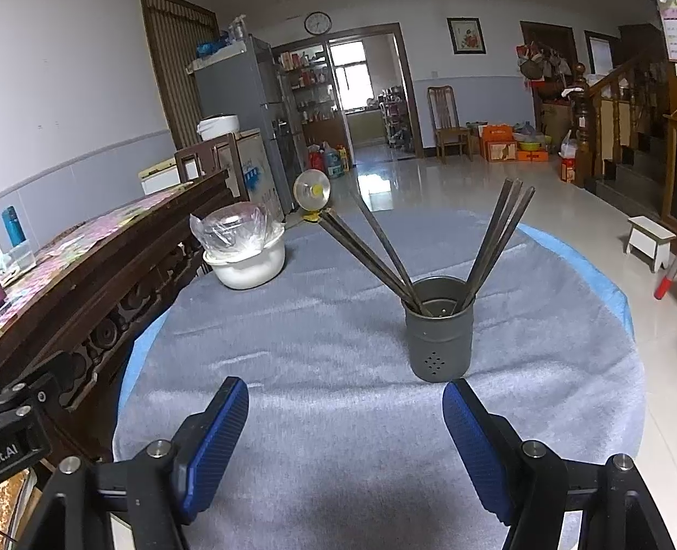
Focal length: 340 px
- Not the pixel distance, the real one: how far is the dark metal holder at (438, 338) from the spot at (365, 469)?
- 15.4 centimeters
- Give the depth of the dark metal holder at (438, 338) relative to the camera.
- 33.5 centimeters
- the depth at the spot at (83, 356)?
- 46.0 centimeters
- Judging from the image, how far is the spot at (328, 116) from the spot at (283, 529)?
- 479.2 centimeters
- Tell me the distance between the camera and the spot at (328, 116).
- 434.1 centimeters
